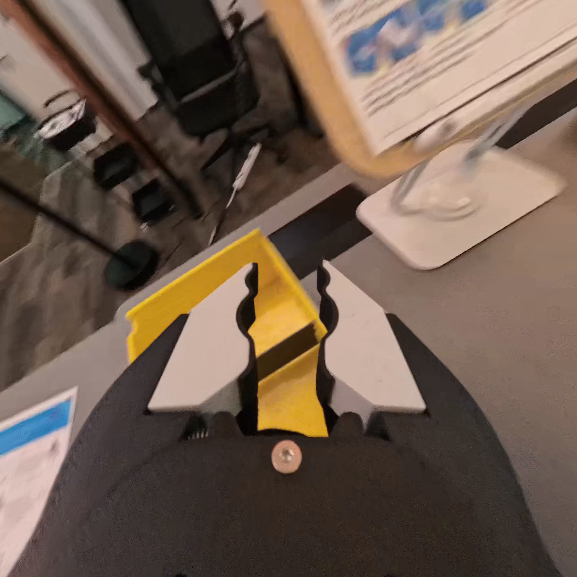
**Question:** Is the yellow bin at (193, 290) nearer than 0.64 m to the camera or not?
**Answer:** Yes.

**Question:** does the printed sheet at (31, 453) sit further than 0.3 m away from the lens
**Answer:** Yes.

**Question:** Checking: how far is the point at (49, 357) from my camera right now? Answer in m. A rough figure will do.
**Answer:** Around 1.5 m.

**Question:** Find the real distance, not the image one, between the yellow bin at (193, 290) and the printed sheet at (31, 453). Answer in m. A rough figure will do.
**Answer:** Around 0.4 m.

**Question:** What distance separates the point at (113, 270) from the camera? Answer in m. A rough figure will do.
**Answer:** Around 1.6 m.

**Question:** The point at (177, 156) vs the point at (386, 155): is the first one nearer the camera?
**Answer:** No.

